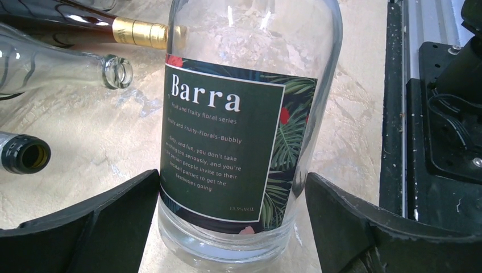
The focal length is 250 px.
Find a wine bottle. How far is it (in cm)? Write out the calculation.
Location: (25, 153)
Edge pixels: (25, 134), (25, 173)
Span in the image = 173 - 134 = 39 px
Actual span ≈ 2.9 cm
Distance = focal length · actual span / span in the image = 250 · 2.9 / 39 = 18.6 cm
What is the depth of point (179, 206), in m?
0.121
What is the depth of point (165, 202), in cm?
12.8
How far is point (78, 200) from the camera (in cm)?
21.4
